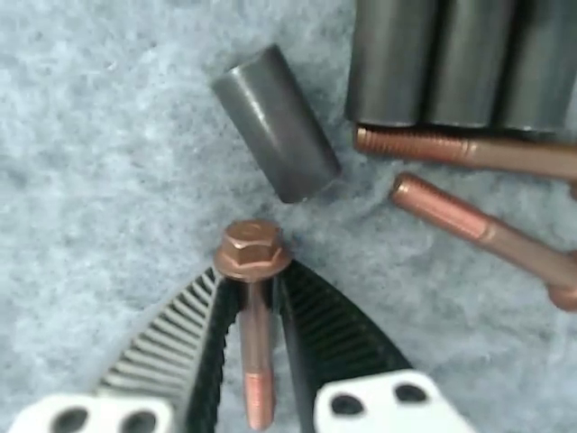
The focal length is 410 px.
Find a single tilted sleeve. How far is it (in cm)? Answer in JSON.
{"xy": [275, 123], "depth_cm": 9.3}
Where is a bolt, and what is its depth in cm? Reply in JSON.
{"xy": [256, 351], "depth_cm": 12.2}
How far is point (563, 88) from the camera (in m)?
0.089
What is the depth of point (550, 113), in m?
0.091
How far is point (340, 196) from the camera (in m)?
0.117
